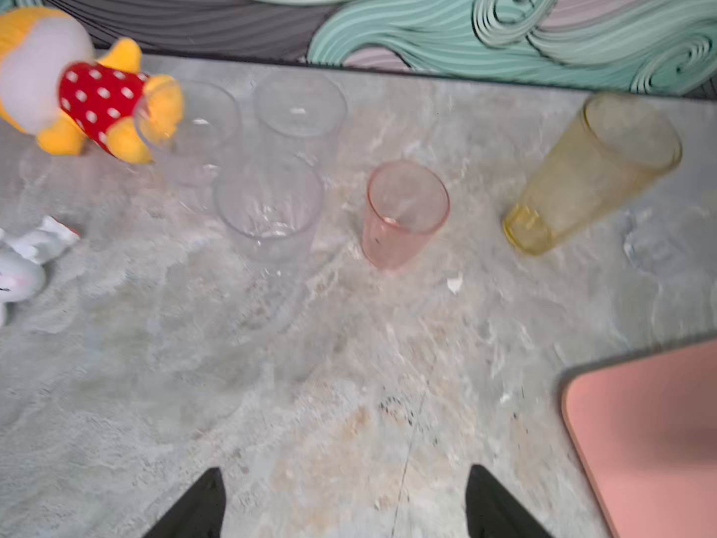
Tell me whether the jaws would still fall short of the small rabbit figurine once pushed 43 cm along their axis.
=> no
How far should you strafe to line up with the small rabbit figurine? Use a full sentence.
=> The sideways correction needed to align the end effector with the small rabbit figurine is 26.3 cm to the left.
